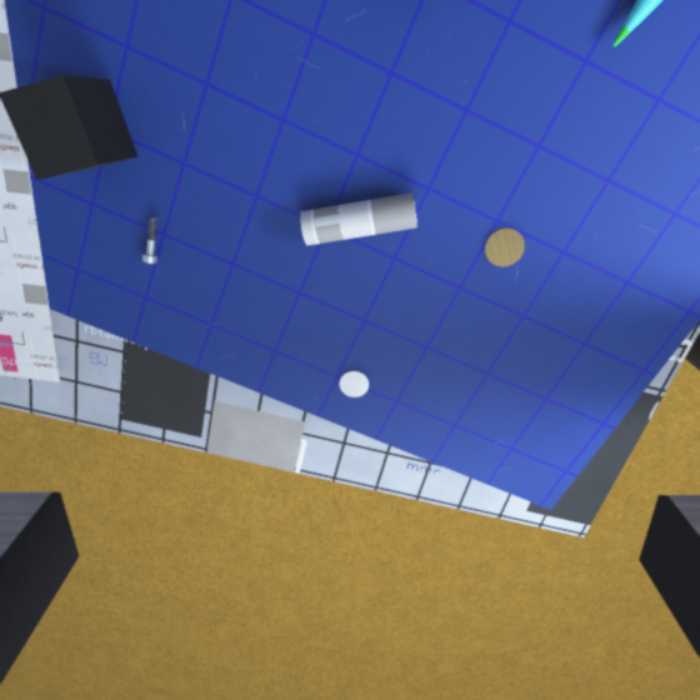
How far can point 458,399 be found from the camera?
39.1 centimetres

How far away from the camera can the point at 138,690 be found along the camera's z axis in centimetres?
199.7

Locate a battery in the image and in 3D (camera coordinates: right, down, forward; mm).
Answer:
(359, 219), at (6, -79, 320)

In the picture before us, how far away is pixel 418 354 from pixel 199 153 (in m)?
0.196

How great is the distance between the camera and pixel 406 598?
1720 millimetres

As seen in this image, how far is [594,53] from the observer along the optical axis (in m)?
0.296

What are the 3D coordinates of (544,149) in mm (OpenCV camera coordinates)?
(116, -120, 317)

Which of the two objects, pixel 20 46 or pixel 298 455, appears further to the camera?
pixel 298 455

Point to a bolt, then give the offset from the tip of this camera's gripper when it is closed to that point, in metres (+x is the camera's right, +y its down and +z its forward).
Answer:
(150, 248), offset (-0.132, -0.100, 0.249)

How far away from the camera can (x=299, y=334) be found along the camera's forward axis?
37.6 cm

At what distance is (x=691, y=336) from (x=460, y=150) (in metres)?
0.205

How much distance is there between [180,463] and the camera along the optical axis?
1543 millimetres

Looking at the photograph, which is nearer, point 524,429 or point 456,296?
point 456,296

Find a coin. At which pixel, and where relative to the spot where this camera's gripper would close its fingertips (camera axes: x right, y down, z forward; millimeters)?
(504, 246), offset (98, -99, 241)

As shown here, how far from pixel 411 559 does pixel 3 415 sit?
4.180 ft

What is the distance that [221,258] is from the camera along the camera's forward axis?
1.169 ft

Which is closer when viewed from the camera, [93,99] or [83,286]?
[93,99]

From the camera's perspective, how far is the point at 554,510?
1.414 feet

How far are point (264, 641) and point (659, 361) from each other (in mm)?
1859

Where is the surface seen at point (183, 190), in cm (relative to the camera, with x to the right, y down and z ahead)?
(-10.7, -10.2, 33.9)

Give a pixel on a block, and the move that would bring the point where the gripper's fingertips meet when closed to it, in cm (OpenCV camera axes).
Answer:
(69, 124), offset (-14.8, -15.1, 17.7)
